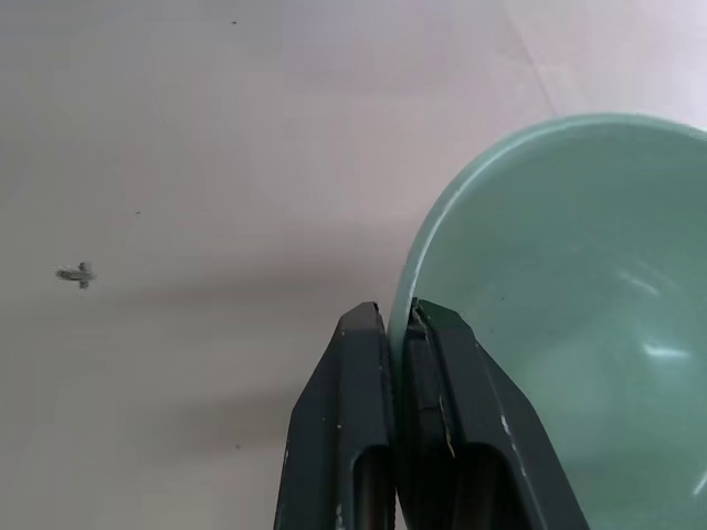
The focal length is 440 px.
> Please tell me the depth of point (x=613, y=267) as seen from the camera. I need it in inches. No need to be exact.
About 5in from the camera.
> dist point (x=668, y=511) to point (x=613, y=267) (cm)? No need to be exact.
8cm or so.
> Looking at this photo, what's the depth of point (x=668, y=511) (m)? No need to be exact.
Roughly 0.13m.
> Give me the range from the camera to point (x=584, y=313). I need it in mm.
Maybe 132mm.
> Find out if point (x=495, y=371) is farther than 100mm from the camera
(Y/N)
N
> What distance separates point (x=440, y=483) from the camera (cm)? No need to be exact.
I'd say 6cm.
